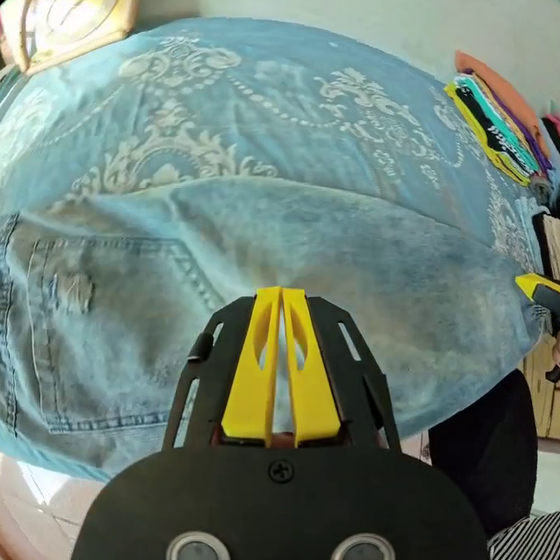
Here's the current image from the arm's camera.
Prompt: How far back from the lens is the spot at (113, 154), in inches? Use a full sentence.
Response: From where the picture was taken, the spot at (113, 154) is about 11.1 in away.

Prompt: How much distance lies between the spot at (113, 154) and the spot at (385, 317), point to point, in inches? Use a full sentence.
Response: The Euclidean distance from the spot at (113, 154) to the spot at (385, 317) measures 19.1 in.

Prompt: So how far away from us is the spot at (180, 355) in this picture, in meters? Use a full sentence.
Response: The z-distance from the camera to the spot at (180, 355) is 0.231 m.

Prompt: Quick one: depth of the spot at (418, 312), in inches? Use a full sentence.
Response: From the lens, the spot at (418, 312) is about 12.1 in away.

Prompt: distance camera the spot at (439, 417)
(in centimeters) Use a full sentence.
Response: Measured from the camera, the spot at (439, 417) is 26.6 cm away.

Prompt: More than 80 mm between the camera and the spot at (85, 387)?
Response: yes

